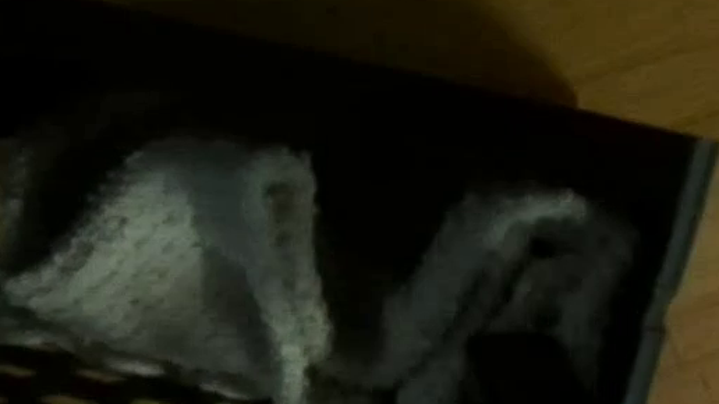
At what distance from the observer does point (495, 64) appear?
281mm

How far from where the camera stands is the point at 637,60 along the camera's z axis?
10.97 inches

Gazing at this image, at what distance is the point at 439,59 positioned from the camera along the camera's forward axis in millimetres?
282

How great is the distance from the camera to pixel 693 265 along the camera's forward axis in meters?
0.286

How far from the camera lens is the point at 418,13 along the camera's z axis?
281 mm

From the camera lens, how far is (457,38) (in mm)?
281

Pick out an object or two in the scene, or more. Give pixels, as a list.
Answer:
- white towel (145,265)

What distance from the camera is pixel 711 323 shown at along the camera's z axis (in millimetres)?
289
